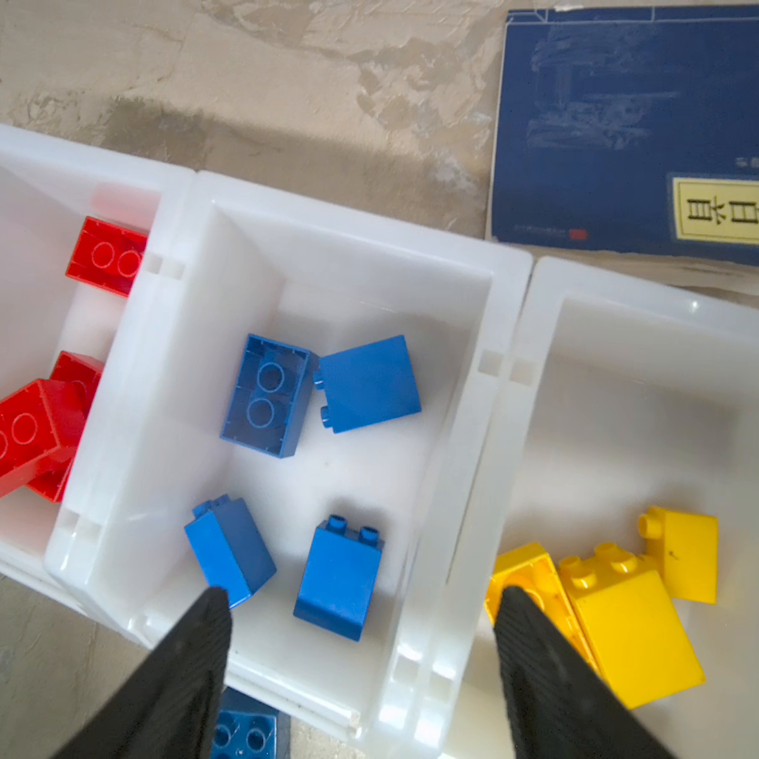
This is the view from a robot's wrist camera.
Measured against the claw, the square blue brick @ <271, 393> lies left.
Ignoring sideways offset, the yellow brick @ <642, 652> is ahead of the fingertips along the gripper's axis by 3.5 cm.
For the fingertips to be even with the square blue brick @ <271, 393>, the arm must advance 11.5 cm.
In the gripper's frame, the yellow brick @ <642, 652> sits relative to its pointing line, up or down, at 6.9 cm down.
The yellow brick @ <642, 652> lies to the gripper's right.
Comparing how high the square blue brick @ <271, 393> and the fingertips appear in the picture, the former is higher.
